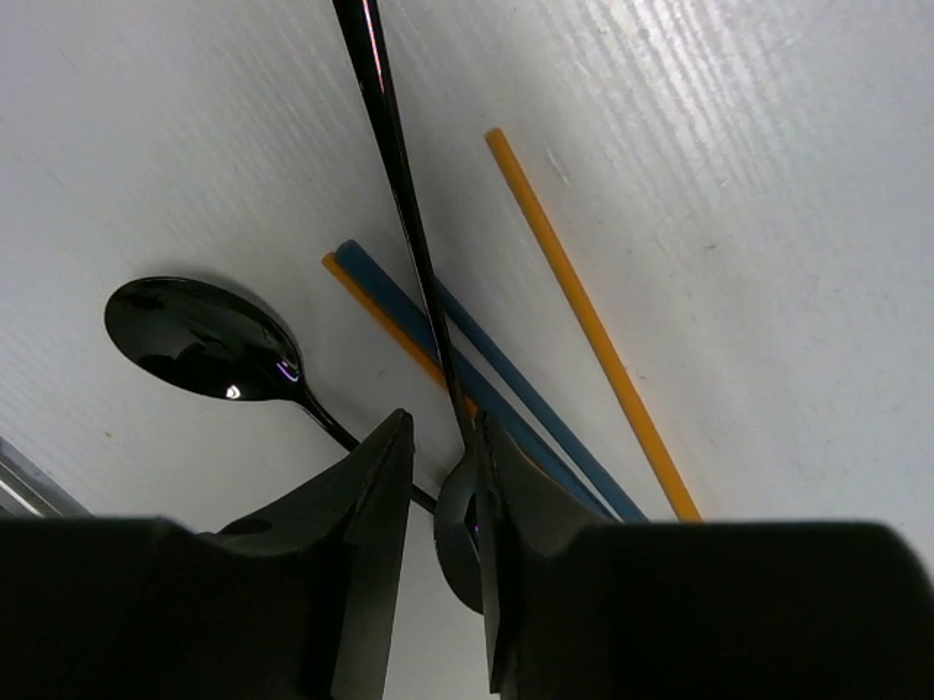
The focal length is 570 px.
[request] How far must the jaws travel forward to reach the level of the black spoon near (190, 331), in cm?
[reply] Approximately 2.0 cm.
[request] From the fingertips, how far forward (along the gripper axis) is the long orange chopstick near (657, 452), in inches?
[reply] The long orange chopstick near (657, 452): 0.3 in.
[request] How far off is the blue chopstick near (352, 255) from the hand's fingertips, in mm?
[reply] Around 52 mm, I'd say.
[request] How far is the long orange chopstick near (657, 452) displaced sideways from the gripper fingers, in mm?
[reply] 65 mm right to line up with the long orange chopstick near (657, 452).
